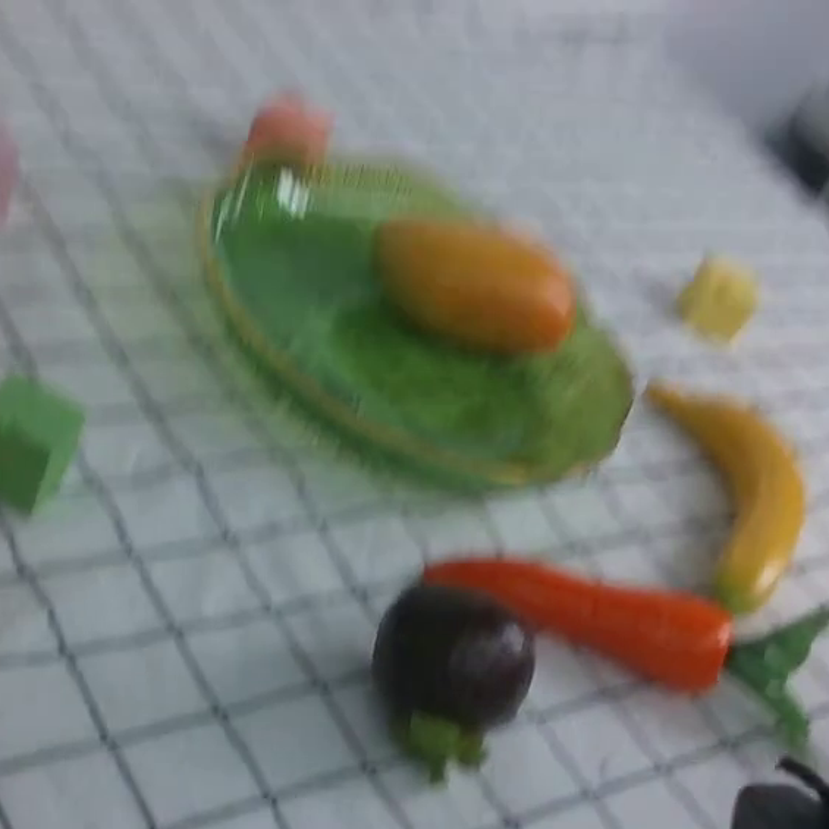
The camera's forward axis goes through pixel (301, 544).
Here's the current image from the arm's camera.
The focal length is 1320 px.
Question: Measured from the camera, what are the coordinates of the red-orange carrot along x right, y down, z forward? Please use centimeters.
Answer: (15.5, 3.9, 57.9)

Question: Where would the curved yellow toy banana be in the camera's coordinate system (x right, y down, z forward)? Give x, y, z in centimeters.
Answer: (24.0, -5.6, 72.3)

